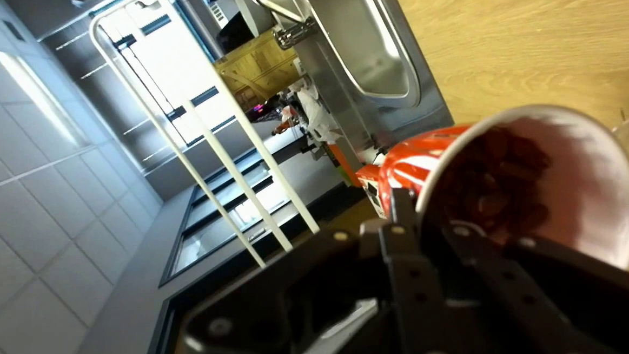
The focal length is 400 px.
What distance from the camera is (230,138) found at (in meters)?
5.184

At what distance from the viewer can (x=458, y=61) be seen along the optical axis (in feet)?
1.742

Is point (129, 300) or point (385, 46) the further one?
point (129, 300)

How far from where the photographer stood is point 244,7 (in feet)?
4.269

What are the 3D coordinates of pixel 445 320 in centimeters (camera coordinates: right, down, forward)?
(2.6, 2.9, 7.9)

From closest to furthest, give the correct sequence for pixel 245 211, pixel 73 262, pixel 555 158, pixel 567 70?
pixel 555 158
pixel 567 70
pixel 73 262
pixel 245 211

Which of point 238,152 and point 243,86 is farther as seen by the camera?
point 238,152

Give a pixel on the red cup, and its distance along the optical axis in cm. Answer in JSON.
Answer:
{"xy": [591, 160], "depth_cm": 15.7}

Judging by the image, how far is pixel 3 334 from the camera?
2.489 m

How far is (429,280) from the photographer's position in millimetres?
95

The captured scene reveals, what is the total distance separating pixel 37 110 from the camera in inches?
164.15

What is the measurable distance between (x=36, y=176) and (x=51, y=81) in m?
1.744

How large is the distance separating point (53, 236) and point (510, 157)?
392.6 centimetres

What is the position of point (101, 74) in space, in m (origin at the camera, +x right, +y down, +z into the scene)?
(-2.845, -1.377, 5.447)

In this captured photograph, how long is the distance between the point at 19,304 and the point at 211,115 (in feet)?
9.605

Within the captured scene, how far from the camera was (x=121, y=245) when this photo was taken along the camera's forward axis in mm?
4233

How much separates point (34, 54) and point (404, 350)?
588.9 cm

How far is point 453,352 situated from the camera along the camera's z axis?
0.232 ft
